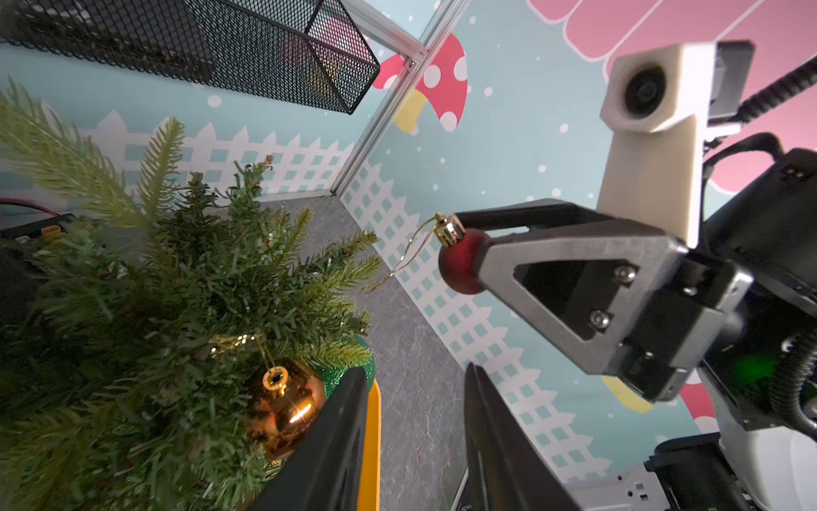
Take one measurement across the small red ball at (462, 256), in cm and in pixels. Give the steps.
Physical size ~ 2.6 cm
Endpoints: (459, 292), (465, 230)
Size in the image = sqrt((465 - 459)**2 + (292 - 230)**2) = 62 px
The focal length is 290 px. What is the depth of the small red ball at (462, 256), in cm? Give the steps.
Depth = focal length * physical size / size in the image = 290 * 2.6 / 62 = 12.2 cm
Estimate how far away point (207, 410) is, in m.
0.125
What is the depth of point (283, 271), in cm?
16.6
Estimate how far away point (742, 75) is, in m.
0.118
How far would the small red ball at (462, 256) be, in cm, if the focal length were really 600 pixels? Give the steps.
Depth = focal length * physical size / size in the image = 600 * 2.6 / 62 = 25.2 cm
